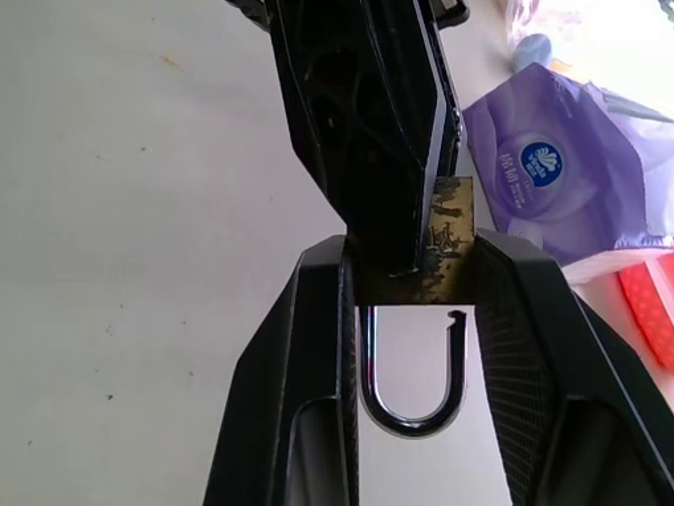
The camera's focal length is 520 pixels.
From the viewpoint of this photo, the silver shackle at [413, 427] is 98 millimeters away.
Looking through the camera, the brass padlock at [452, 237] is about 91 millimeters away.
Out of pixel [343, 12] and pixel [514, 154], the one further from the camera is pixel [514, 154].
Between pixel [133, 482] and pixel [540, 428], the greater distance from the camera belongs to pixel [133, 482].
